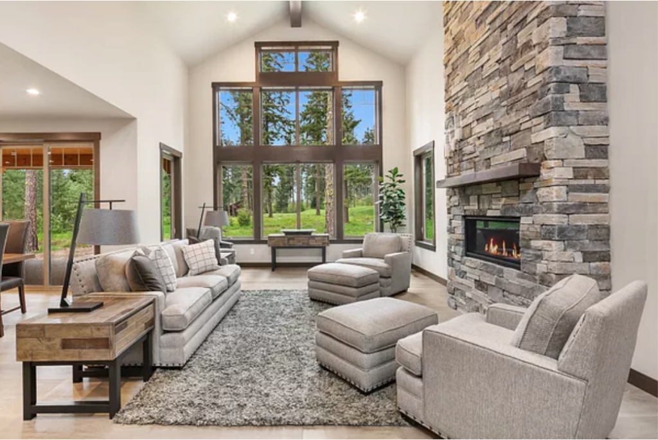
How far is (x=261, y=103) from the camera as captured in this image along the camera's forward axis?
7.85m

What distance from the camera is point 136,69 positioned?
5129mm

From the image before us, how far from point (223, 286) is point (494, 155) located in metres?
3.16

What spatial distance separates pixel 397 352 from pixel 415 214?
18.0 feet

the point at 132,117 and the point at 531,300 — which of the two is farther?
the point at 132,117

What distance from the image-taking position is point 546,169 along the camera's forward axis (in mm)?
2775

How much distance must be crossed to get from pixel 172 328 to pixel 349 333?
1.41 meters

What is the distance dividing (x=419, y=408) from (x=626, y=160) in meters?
2.23

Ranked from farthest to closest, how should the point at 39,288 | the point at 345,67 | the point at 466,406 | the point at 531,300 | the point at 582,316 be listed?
the point at 345,67
the point at 39,288
the point at 531,300
the point at 466,406
the point at 582,316

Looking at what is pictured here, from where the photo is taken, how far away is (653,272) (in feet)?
7.62

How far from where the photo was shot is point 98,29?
4219 millimetres

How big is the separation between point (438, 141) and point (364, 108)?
247 centimetres

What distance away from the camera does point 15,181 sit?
18.6 ft

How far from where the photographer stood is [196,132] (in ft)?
25.2

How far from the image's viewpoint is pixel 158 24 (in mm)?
5738

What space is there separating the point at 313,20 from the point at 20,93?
18.1ft

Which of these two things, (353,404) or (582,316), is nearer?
(582,316)

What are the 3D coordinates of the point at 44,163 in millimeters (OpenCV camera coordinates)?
(-4343, -862, 5422)

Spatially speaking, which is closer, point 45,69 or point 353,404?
point 353,404

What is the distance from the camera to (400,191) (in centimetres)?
709

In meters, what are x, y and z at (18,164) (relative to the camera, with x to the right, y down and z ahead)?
(-4.90, -0.88, 5.62)

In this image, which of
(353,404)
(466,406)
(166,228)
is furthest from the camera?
(166,228)

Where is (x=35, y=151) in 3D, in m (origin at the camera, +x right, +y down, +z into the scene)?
(-4.61, -1.07, 5.58)
